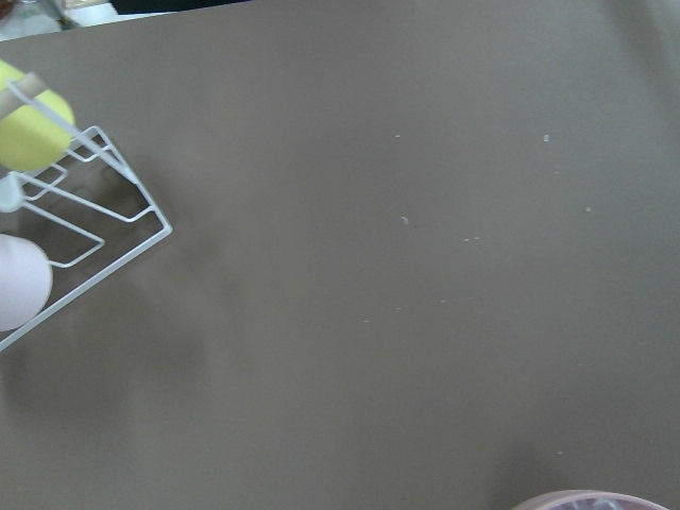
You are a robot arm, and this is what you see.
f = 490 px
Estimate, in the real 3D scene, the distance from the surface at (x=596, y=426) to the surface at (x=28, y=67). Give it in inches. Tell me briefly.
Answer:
Estimated: 26.1 inches.
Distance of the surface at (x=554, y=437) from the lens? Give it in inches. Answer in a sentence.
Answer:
The depth is 17.1 inches.
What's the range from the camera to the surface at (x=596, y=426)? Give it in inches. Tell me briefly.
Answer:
Somewhere near 17.1 inches.
